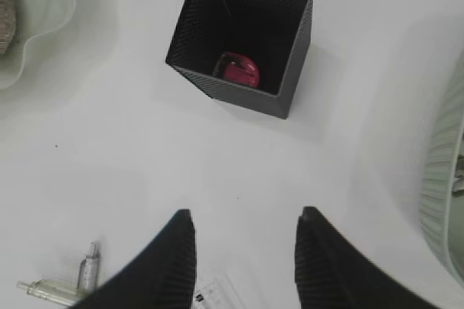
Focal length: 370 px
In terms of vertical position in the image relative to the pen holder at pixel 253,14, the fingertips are further down.
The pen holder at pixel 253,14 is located 21 centimetres from the end effector's fingertips.
